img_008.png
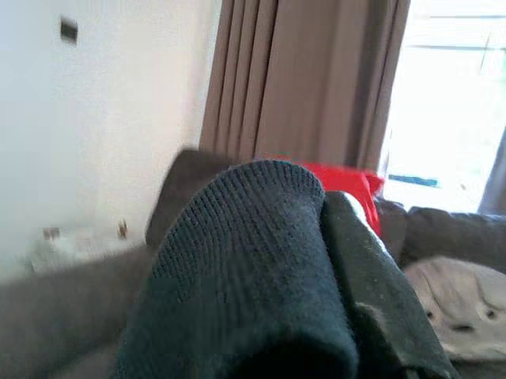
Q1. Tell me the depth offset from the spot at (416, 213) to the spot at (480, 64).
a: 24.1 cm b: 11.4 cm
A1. a

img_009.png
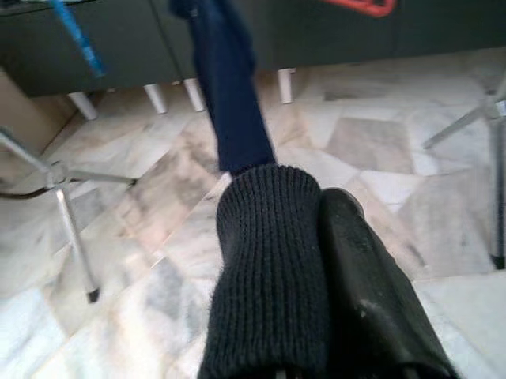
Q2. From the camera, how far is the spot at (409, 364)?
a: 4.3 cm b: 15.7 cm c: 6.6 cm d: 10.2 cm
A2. c

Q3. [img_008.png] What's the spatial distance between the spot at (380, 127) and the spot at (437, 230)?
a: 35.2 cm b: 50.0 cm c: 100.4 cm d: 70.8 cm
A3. b

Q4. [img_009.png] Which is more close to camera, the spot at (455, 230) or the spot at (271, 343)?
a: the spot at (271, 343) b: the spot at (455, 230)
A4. a

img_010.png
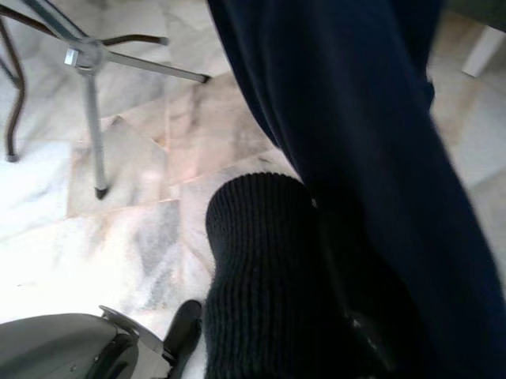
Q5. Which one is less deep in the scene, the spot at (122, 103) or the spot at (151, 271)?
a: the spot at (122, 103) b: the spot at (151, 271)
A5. b

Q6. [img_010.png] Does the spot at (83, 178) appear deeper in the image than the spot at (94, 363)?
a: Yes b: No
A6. a

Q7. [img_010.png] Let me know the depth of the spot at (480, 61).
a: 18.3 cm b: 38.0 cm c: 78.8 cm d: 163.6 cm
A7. c

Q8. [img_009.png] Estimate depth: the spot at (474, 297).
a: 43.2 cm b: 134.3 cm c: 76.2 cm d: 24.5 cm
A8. c

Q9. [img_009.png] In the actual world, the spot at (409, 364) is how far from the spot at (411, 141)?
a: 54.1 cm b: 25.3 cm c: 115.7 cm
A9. c

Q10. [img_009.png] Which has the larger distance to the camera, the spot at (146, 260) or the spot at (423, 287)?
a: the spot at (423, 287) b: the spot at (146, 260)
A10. b

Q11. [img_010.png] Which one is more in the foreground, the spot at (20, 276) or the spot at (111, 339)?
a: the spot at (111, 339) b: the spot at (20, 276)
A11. a

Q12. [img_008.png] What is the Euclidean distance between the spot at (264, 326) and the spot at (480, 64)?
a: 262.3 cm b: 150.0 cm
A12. b

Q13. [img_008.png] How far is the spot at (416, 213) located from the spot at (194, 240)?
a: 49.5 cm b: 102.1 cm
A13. b

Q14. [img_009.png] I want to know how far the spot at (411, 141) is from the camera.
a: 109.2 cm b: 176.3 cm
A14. a

